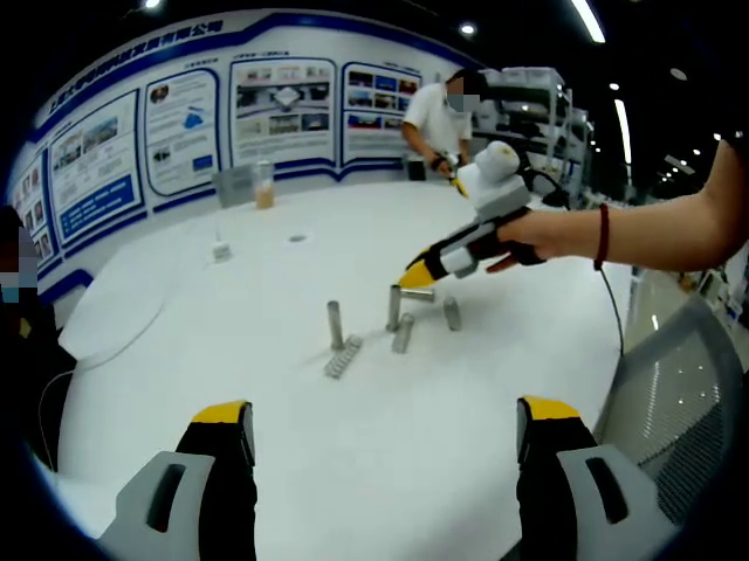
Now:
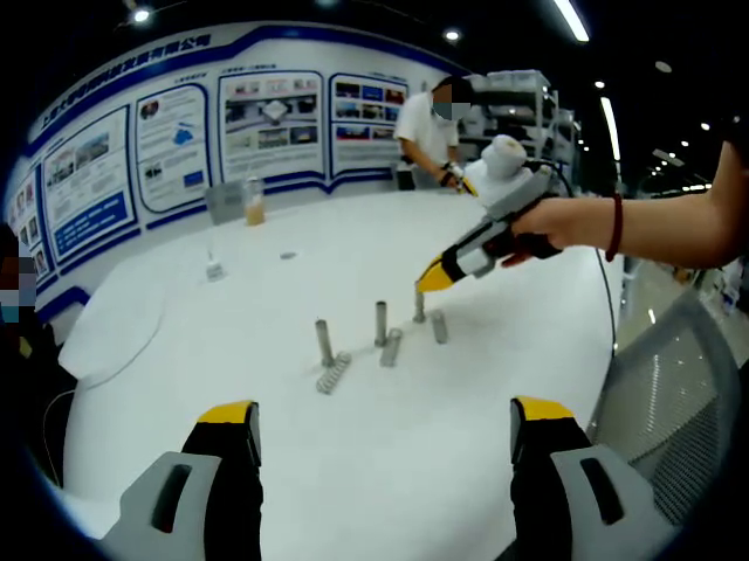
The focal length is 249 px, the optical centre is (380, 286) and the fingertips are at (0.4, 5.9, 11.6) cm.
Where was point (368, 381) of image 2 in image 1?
[377, 367]
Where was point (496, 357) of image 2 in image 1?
[507, 350]
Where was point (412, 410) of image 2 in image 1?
[423, 399]
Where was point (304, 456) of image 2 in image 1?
[309, 444]
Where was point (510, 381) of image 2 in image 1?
[520, 375]
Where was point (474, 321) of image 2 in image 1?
[487, 311]
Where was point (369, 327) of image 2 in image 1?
[381, 311]
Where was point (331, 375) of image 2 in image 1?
[341, 360]
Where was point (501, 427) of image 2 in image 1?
[507, 423]
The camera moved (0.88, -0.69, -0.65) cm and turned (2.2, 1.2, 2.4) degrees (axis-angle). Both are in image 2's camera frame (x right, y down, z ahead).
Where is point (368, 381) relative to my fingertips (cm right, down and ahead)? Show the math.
Same point in image 1: (377, 367)
Lens distortion: small
Without the rotation = (377, 367) rotated by (-2.2, -1.2, -2.4) degrees = (375, 378)
Parallax in x = 375 - 368 = 7 px, too small to triangulate
Estimated depth ≈ 24.5 cm
Right of the camera ≈ -1.3 cm
Down from the camera ≈ 9.9 cm
From the fingertips = (right, down, depth) - fingertips = (-1.3, 9.9, 24.5) - (0.4, 5.9, 11.6) = (-1.7, 4.0, 12.9) cm
Between the fingers? no
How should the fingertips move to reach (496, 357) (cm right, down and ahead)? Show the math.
Same point in image 1: (507, 350)
Lens distortion: too large to triangulate
Estimated depth ≈ 26.6 cm
Right of the camera ≈ 13.9 cm
Down from the camera ≈ 8.4 cm
From the fingertips = (right, down, depth) - fingertips = (13.9, 8.4, 26.6) - (0.4, 5.9, 11.6) = (13.5, 2.5, 15.0) cm
Between the fingers? no
